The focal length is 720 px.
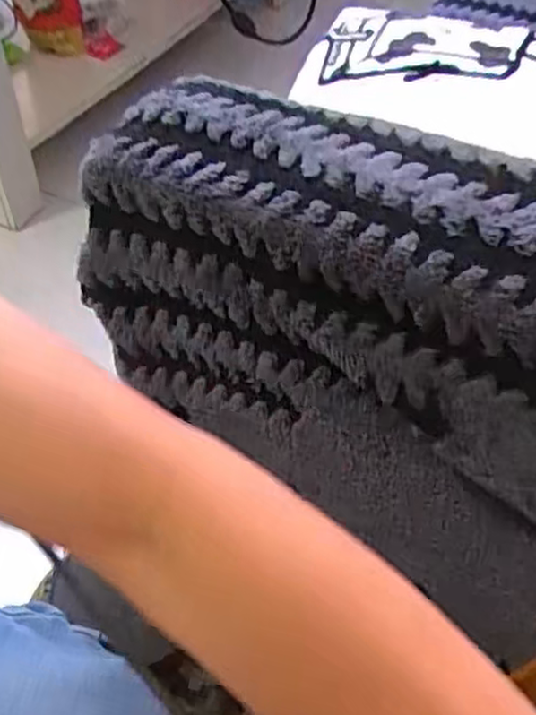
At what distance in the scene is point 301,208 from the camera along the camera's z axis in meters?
0.42

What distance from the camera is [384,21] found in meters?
0.72

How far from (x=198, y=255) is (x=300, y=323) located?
0.08 m

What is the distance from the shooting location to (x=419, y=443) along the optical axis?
465 mm

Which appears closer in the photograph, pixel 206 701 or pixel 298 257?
pixel 298 257

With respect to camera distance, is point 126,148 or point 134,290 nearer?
point 126,148

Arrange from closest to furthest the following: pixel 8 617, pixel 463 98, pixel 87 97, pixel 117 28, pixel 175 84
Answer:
pixel 8 617 → pixel 175 84 → pixel 463 98 → pixel 87 97 → pixel 117 28

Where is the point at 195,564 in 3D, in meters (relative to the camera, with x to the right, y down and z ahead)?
(-0.024, 0.069, 0.233)

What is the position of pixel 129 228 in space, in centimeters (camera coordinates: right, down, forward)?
(-9.2, -8.5, 47.8)

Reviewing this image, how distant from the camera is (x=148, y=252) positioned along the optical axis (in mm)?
484

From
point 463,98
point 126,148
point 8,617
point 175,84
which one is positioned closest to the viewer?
point 8,617

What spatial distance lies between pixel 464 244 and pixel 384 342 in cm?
7.0

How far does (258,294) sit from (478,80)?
318 mm

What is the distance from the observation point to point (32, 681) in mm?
367

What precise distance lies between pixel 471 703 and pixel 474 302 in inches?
8.74

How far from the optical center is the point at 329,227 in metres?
0.41

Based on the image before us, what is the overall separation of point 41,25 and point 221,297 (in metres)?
1.30

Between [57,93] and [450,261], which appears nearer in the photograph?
[450,261]

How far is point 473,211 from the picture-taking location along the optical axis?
41.0 cm

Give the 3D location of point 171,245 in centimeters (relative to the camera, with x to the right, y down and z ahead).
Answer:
(-6.2, -7.1, 46.5)

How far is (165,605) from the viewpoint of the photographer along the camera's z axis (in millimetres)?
243

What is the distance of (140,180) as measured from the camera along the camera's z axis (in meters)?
0.46

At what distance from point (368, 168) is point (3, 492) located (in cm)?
29.5
